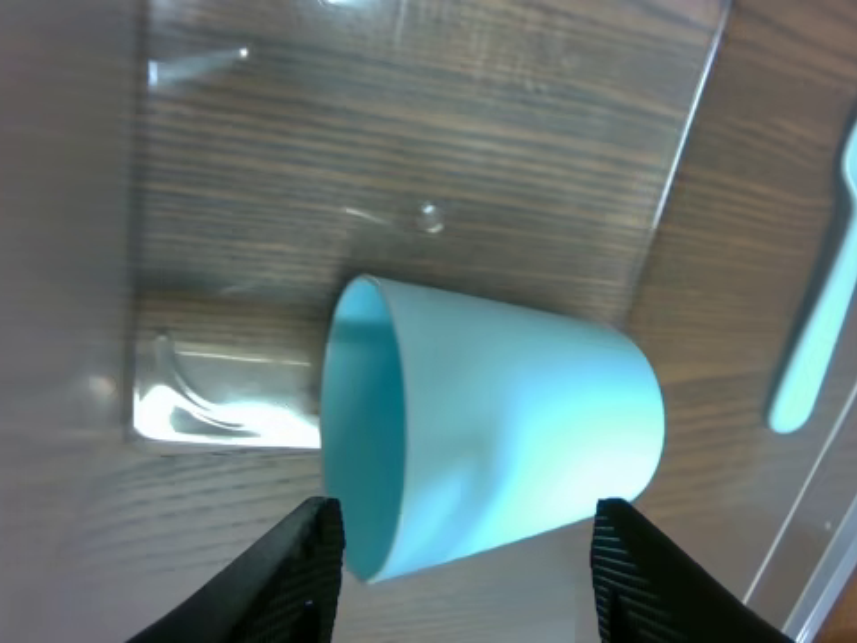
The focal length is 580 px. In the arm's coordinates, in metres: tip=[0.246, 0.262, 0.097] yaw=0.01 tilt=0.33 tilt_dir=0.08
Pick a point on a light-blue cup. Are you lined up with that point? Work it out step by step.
Light-blue cup: at (497, 429)
Going straight down, the gripper lands at: (360, 324)
Error right in the picture ≈ 0.021 m
Error up in the picture ≈ -0.007 m
Picture right, in the arm's axes = (cos(yaw), sin(yaw)) = (cos(0.01), sin(0.01)) = (1.000, 0.010)
Picture up, in the arm's axes = (-sin(yaw), cos(yaw)) = (-0.010, 1.000)
Move = error right × picture right + error up × picture up = 0.021 × (1.000, 0.010) + (-0.007) × (-0.010, 1.000) = (0.021, -0.007) m
Goal = tip + move = (0.246, 0.262) + (0.021, -0.007) = (0.267, 0.255) m
Length of the move = √(0.021² + (-0.007)²) = 0.022 m
Lined up (within 0.02 m)? 0.022 ≥ 0.02, so no
